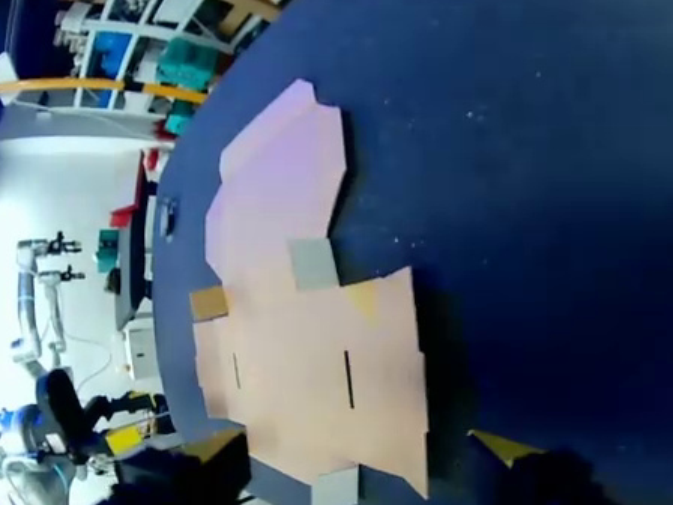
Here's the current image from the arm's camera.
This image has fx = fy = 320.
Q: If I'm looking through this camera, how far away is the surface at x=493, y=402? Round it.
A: That's 14 centimeters.
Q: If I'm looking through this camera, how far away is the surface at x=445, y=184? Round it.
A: That's 18 centimeters.
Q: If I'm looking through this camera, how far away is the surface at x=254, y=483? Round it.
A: That's 33 centimeters.
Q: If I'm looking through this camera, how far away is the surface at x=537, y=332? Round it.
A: That's 13 centimeters.
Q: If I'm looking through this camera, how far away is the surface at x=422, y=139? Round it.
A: That's 19 centimeters.
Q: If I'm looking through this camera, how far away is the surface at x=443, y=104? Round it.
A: That's 18 centimeters.
